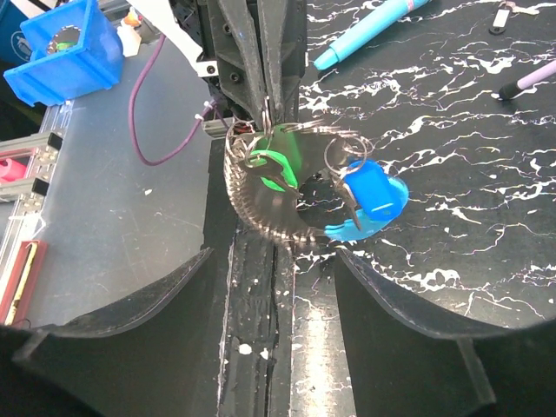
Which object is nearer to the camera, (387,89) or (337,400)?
(337,400)

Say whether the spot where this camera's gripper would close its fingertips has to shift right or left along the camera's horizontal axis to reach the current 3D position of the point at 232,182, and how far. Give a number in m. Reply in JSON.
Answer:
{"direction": "left", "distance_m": 0.025}

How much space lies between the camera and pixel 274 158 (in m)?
0.185

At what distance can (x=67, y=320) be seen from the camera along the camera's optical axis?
1.852 ft

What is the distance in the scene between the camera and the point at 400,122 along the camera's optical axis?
0.493 metres

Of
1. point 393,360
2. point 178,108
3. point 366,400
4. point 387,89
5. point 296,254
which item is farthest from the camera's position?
point 178,108

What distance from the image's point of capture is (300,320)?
17.40 inches

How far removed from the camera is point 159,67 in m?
0.720

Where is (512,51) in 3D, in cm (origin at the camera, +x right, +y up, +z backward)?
(33.1, 22.6, -47.5)

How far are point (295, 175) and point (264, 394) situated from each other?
0.341m

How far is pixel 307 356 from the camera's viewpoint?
0.423 meters

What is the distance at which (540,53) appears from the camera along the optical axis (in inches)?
18.19

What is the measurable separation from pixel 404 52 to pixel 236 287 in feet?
1.457

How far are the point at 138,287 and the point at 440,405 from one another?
550 mm

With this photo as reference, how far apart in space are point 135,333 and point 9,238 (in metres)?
0.809

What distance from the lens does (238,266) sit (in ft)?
1.635

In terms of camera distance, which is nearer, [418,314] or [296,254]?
[418,314]

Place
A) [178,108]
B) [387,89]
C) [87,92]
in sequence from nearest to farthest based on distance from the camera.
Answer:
[387,89], [178,108], [87,92]

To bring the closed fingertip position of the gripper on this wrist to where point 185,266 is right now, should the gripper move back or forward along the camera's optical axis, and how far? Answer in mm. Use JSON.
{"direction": "back", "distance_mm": 32}

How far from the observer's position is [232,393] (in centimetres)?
43.8

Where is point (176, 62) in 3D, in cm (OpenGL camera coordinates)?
(-21.2, 31.2, -70.6)

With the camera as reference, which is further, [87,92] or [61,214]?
[87,92]

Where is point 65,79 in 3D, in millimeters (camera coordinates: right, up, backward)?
(-454, 282, -718)

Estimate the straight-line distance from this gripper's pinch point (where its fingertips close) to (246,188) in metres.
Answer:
0.063

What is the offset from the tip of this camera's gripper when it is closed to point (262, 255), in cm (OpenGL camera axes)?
(-2.1, -4.4, -34.5)

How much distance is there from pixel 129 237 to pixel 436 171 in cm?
49.3

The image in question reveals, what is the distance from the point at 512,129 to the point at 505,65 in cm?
10.3
